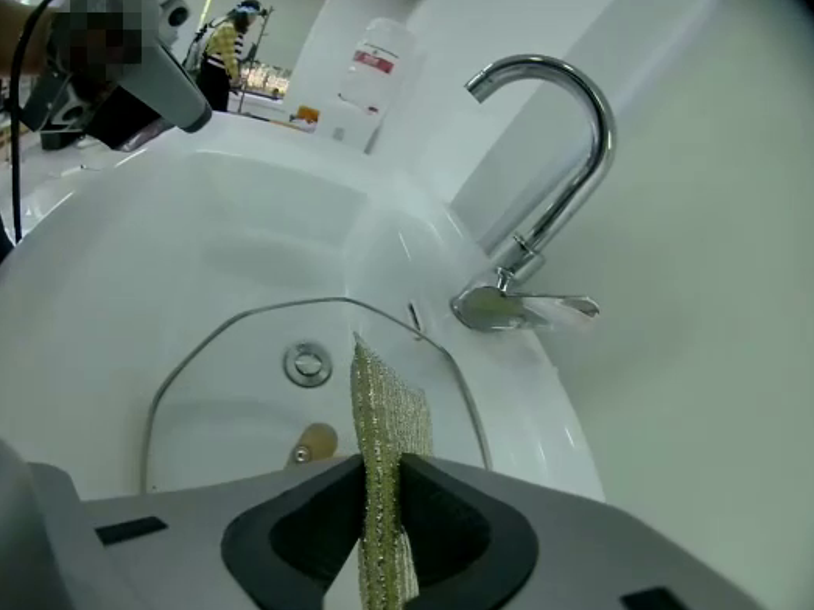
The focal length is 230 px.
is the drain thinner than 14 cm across yes
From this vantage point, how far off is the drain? ~30.8 cm
